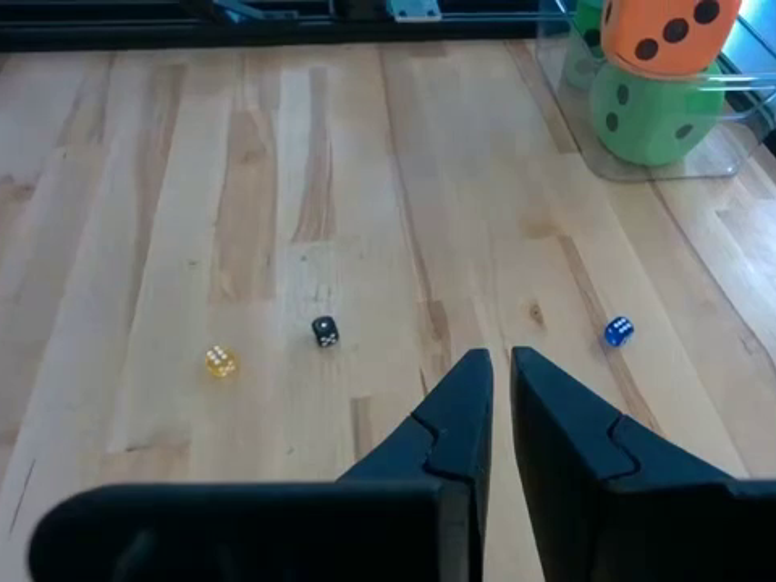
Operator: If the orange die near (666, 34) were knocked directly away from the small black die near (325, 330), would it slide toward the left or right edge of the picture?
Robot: right
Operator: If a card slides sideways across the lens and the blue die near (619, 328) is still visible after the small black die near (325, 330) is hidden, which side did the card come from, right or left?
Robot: left
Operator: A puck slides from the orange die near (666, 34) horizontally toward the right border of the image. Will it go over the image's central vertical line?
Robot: no
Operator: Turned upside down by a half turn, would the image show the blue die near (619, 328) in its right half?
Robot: no
